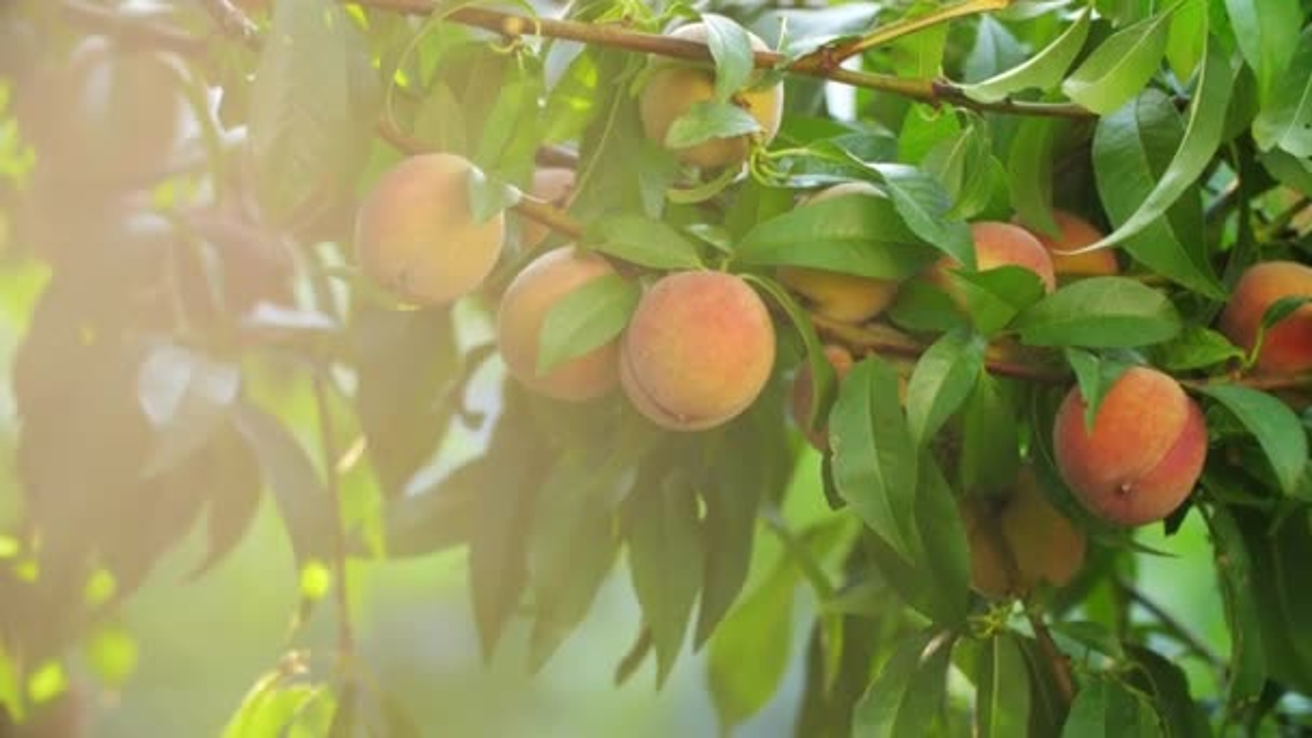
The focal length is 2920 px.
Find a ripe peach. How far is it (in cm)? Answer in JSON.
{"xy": [1131, 447], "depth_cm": 121.2}
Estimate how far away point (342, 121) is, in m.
1.204
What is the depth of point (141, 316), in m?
1.619
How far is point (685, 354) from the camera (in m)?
1.180
